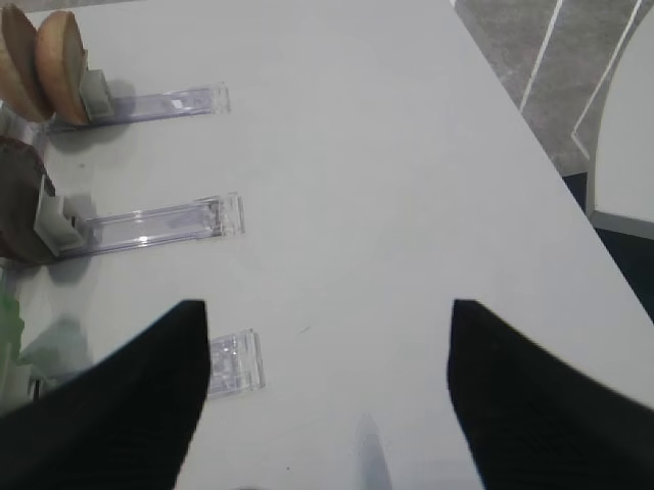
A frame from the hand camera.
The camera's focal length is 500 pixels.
| distance the point at [299, 364] to the patties seen at [15, 200] (mm) | 186 |
| the patties seen at [15, 200] depth estimate (mm) | 283 |
| range the point at [284, 176] to the point at [101, 386] (mm) | 309 |
| greater camera distance (the point at [85, 155], the point at [534, 454]) | point at [85, 155] |
